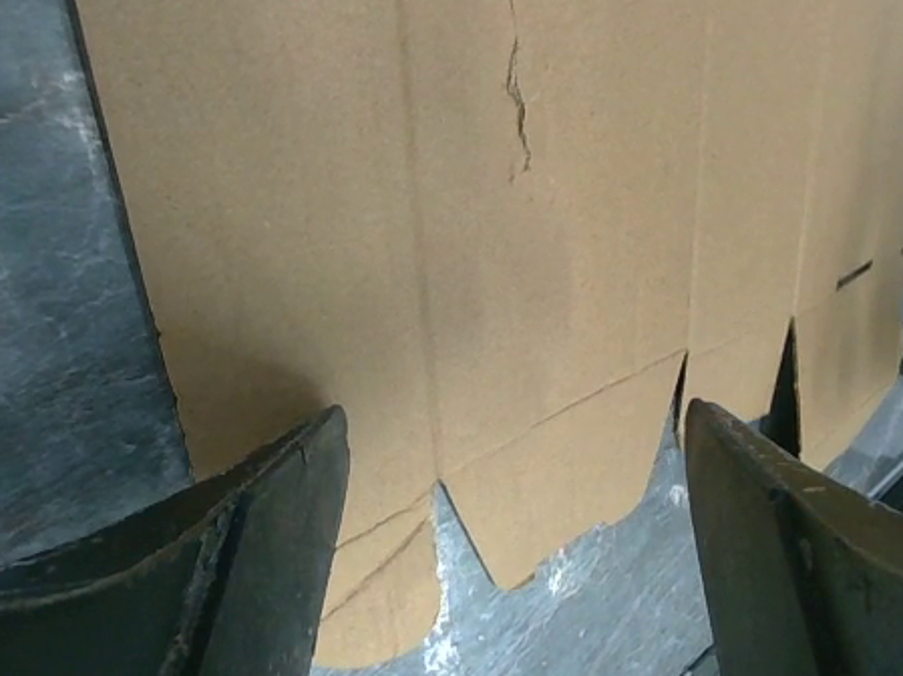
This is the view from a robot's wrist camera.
range to the sheet @ (531, 143) ... 16.8 cm
